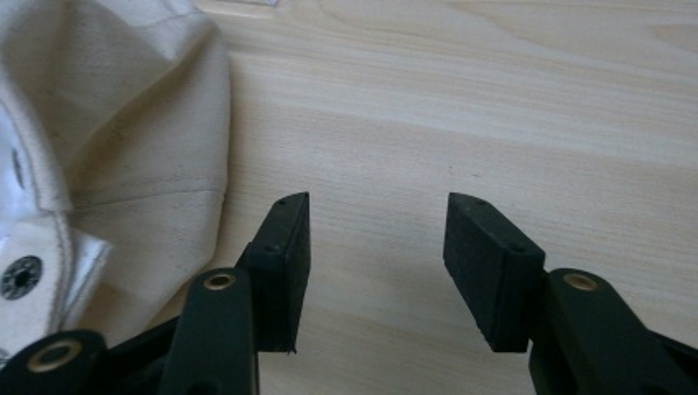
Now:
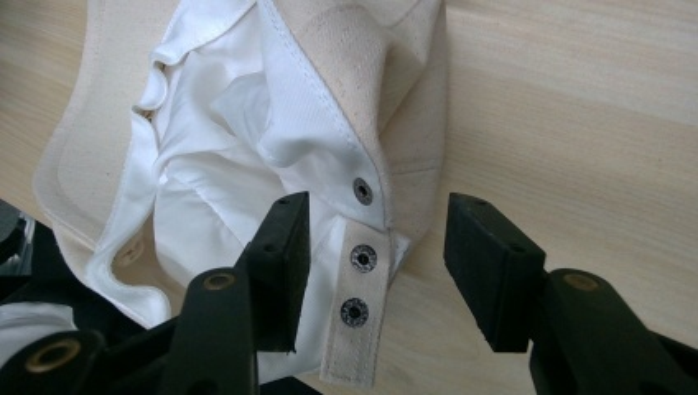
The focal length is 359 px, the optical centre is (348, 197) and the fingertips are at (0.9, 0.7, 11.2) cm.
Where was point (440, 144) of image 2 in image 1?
[217, 164]
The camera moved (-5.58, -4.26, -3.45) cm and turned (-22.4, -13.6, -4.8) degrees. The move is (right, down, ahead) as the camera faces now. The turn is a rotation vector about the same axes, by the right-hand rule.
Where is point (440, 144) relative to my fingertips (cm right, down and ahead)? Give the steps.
Match in image 1: (217, 164)
Lens distortion: small
With the camera's turn undone = (217, 164) rotated by (22.4, 13.6, 4.8) degrees = (308, 7)
Shift in y = 7 - 144 = -137 px
Pixels from centre = 7 - 197 = -190 px
Depth = (focal length * move down - pixels from centre * move ahead) / shift = (359 * (-4.26) - (-190) * (-3.45)) / (-137) = (-1529.34 - 655.5) / (-137) = -2184.84 / (-137) = 15.9 cm
Right of the camera = (x - centre x) * depth / focal length = (440 - 348) * 15.9 / 359 = 4.1 cm
Down from the camera = (y - centre y) * depth / focal length = (144 - 197) * 15.9 / 359 = -2.3 cm
Offset = (right, down, depth) - fingertips = (4.1, -2.3, 15.9) - (0.9, 0.7, 11.2) = (3.2, -3.0, 4.7) cm
If I closed now, would that point be between the fingertips? no
